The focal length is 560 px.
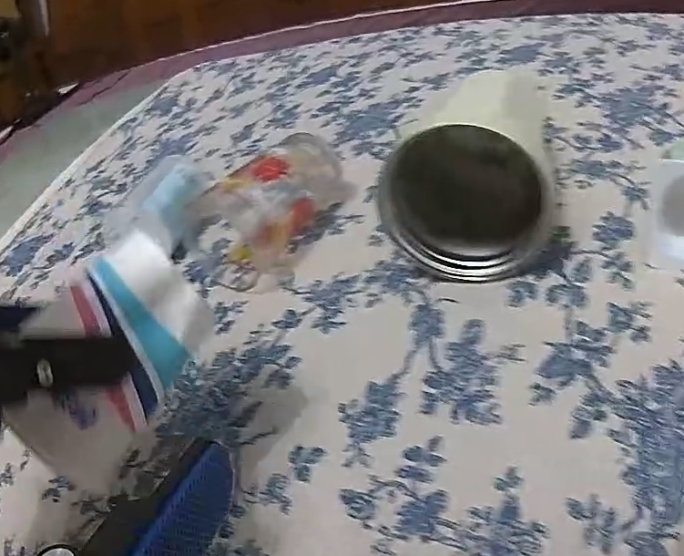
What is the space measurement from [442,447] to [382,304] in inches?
3.84

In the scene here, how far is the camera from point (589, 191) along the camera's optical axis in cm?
32.8

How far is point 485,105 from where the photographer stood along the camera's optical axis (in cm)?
27.5

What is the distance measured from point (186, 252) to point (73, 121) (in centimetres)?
67.0

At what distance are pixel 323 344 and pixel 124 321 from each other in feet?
0.420

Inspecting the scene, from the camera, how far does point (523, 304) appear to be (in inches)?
10.72

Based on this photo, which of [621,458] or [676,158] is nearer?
[621,458]

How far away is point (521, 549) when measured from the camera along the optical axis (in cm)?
18.2

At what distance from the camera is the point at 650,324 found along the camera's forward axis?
23.8cm

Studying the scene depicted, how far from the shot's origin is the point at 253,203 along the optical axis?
1.079 ft

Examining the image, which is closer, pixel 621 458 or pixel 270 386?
pixel 621 458

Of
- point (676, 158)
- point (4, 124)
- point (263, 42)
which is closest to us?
point (676, 158)

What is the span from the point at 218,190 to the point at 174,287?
0.478 ft

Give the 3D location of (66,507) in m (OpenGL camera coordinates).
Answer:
(-0.156, -0.120, -0.261)

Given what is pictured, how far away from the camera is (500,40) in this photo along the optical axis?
58.3 centimetres

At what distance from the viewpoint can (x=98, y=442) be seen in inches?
7.19

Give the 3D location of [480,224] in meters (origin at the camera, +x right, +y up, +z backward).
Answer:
(0.076, 0.030, -0.304)

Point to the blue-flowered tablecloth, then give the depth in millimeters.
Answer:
(645, 404), 208 millimeters
